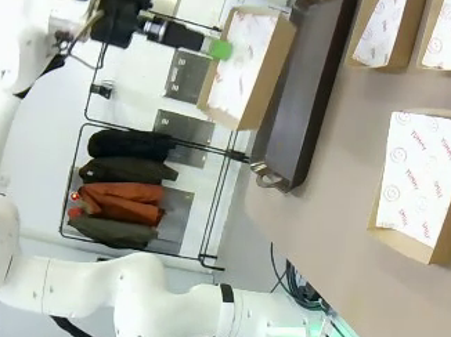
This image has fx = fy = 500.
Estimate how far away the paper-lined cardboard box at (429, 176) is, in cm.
52.0
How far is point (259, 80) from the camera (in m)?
0.55
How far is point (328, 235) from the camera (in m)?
0.72
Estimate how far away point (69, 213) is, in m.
3.96
